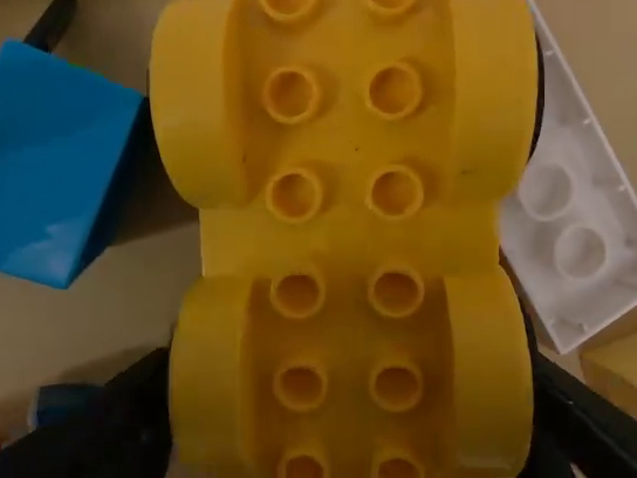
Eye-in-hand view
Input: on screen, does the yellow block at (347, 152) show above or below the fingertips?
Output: The yellow block at (347, 152) appears above the fingertips in the image.
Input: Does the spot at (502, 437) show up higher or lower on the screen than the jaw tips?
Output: In the frame, the spot at (502, 437) appears lower than the jaw tips.
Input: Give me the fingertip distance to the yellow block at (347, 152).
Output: 1.9 in away.
